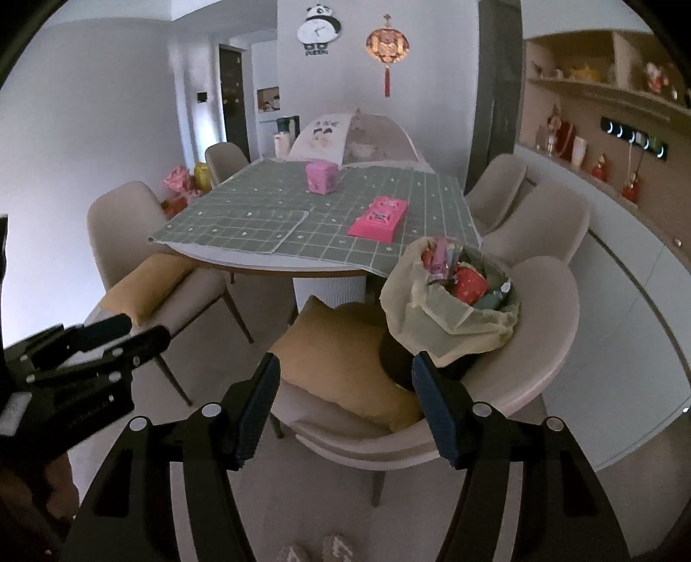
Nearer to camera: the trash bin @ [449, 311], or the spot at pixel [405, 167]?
Looks like the trash bin @ [449, 311].
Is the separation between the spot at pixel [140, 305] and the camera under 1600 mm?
Yes
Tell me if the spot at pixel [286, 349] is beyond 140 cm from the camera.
No
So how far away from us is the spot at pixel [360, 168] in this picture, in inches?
About 39.4 in from the camera.
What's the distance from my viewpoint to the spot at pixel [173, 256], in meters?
Its depth is about 1.010 m.
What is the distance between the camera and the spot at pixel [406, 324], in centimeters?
That's 39.7 cm.
